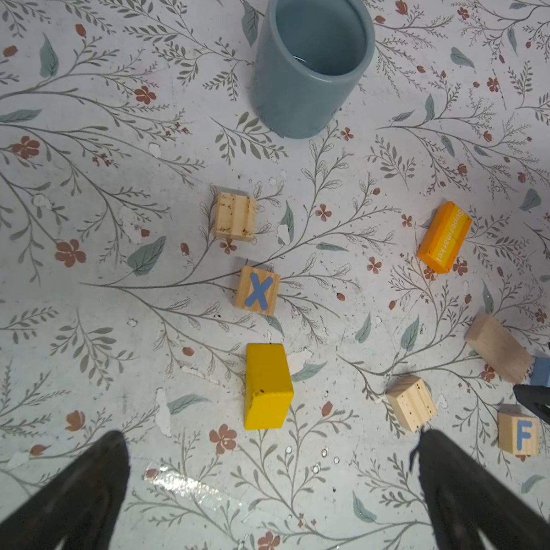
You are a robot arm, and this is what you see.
Input: If x-coordinates increased from the right edge toward the left edge, would the yellow block near (267, 381) have a higher x-coordinate than the plain wooden cube near (490, 338)?
Output: Yes.
Input: Suppose a light puff of air blows the plain wooden cube near (490, 338) slightly toward the camera's right. Do the plain wooden cube near (490, 338) and the natural wood cube near (236, 209) end up further apart or closer together?
Output: Further apart.
Input: Cropping away the lower part of the picture bit by bit, which of the yellow block near (267, 381) or the natural wood cube near (236, 209) is the last to remain?
Output: The natural wood cube.
